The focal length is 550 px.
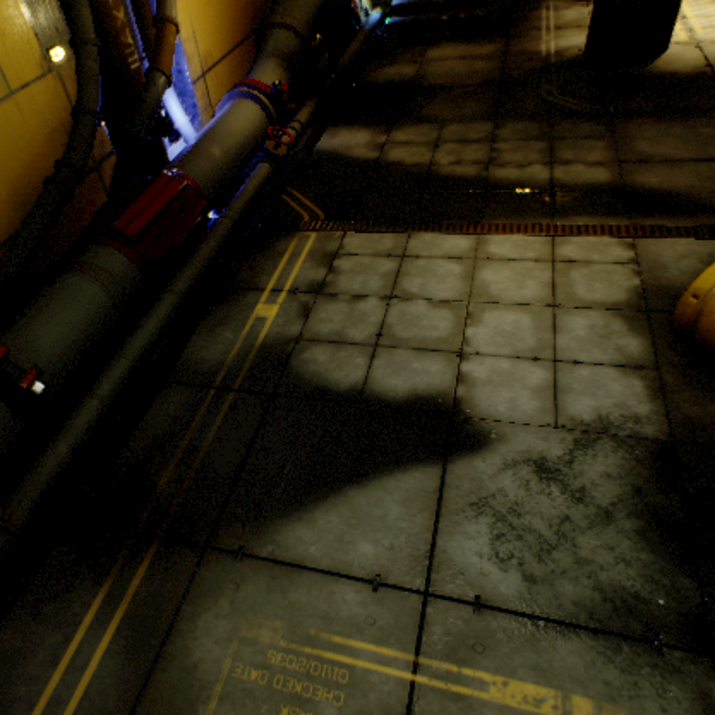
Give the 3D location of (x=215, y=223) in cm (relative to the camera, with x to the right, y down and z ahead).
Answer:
(-171, -156, 647)

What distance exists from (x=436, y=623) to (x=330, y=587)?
67cm

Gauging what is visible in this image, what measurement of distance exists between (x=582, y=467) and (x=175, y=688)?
9.92ft

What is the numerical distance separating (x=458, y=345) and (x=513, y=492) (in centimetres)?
158

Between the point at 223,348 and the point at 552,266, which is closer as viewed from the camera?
the point at 223,348

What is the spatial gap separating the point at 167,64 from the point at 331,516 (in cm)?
594

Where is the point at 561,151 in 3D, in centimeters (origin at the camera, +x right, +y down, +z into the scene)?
(259, -262, 774)

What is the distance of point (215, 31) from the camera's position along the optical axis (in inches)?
362

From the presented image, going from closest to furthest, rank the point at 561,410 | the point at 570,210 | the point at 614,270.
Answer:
the point at 561,410 < the point at 614,270 < the point at 570,210

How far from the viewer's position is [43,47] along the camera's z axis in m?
5.66

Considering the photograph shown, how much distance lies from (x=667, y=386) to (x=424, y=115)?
629 centimetres

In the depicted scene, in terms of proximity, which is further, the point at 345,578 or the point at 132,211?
the point at 132,211

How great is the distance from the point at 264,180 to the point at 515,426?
4.91 metres

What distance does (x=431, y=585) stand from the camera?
3365mm

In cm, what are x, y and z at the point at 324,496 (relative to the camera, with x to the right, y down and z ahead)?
(-25, 101, 389)

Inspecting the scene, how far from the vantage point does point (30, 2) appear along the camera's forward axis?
546 centimetres

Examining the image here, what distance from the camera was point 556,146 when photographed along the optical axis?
7869 millimetres

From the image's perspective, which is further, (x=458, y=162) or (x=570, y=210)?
(x=458, y=162)

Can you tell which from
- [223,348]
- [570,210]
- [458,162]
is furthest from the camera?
[458,162]

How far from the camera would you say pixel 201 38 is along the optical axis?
8.79 m

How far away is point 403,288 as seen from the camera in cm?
573

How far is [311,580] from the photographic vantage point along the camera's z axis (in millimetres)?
3412

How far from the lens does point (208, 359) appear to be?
5.12 m
